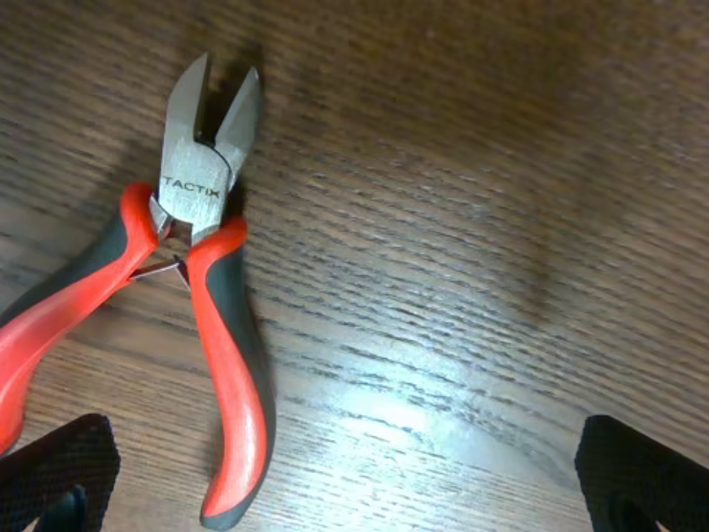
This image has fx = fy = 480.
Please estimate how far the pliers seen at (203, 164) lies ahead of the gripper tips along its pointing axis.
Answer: 14 millimeters
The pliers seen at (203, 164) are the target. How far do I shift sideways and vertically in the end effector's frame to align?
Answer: 25 millimeters left, 51 millimeters up
